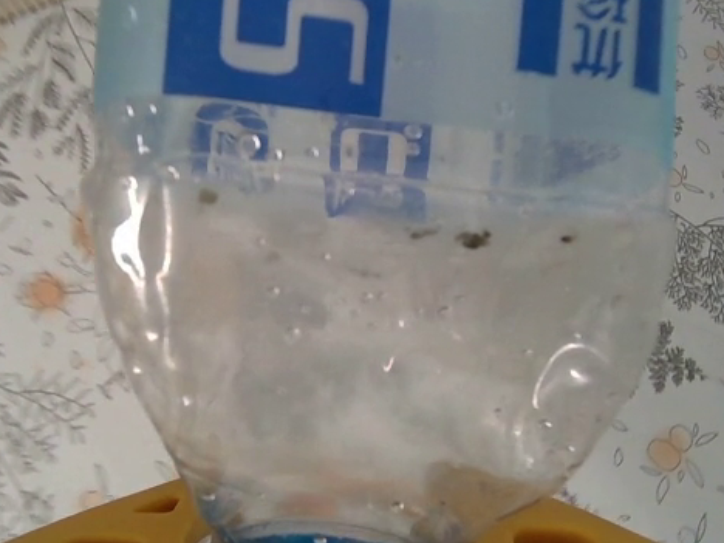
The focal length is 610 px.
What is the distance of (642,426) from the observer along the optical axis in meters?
0.25

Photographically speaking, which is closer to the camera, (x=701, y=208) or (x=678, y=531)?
(x=678, y=531)

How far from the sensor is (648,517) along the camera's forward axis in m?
0.24

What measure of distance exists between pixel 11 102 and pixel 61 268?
9.2cm

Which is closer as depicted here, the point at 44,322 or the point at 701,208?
the point at 44,322

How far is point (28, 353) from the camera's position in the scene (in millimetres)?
245

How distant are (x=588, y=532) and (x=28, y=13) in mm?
339

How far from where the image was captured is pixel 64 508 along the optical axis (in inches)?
8.95

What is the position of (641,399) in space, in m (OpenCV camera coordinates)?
(0.112, 0.052, 0.252)

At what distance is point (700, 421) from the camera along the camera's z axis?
250mm

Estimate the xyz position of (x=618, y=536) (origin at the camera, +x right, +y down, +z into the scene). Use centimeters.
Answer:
(3.0, 3.1, 7.3)

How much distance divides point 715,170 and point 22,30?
1.111ft

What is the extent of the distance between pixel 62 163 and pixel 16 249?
1.79 inches

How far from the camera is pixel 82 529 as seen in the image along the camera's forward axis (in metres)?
0.07

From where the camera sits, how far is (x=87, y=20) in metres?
0.30

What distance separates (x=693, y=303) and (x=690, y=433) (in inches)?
2.14

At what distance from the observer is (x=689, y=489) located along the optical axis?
242 mm

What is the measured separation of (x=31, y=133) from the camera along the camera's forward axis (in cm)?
27.7

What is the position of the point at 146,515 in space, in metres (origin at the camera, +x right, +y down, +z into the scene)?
(-0.027, 0.031, 0.074)

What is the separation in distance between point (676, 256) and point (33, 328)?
0.911 ft
